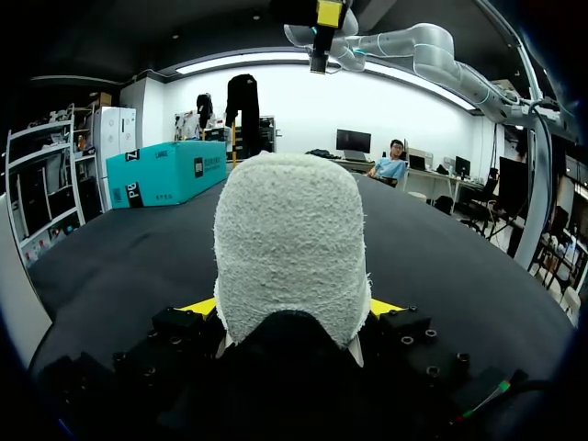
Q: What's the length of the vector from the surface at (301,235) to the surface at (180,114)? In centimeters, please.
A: 401.0 cm
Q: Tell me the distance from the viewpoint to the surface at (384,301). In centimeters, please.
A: 15.0 cm
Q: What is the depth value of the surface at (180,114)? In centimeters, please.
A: 276.5 cm
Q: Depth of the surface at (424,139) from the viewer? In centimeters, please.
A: 289.4 cm
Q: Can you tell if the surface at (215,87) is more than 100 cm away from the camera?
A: yep
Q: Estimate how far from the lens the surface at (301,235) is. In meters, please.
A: 0.065 m
